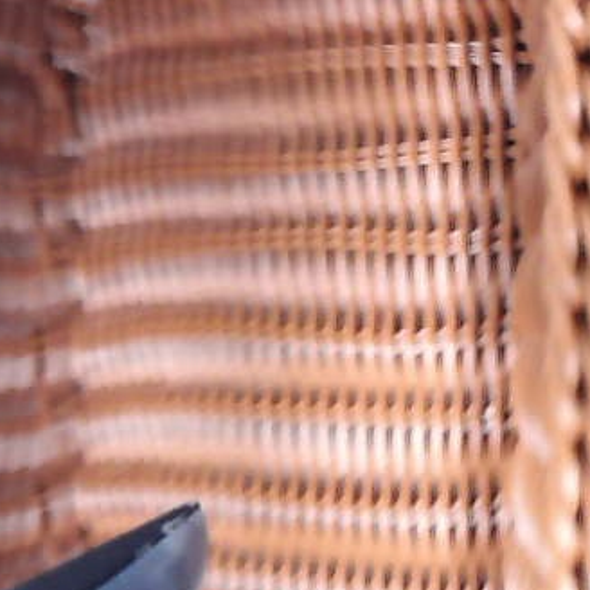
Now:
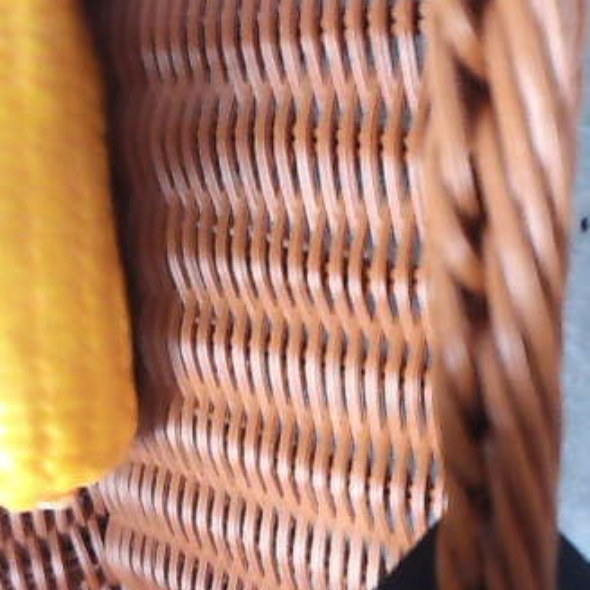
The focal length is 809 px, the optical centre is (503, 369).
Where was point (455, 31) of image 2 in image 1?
moved
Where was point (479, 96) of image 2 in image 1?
moved
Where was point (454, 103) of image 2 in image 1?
moved
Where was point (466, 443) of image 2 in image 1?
moved
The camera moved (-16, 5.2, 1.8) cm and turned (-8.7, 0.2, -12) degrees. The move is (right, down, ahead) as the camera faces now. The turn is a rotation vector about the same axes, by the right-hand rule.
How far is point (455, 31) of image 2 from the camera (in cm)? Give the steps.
Same point in image 1: it moved, so can't triangulate
Depth ≈ 8.3 cm
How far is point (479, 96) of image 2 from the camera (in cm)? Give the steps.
Same point in image 1: it moved, so can't triangulate
Depth ≈ 8.5 cm
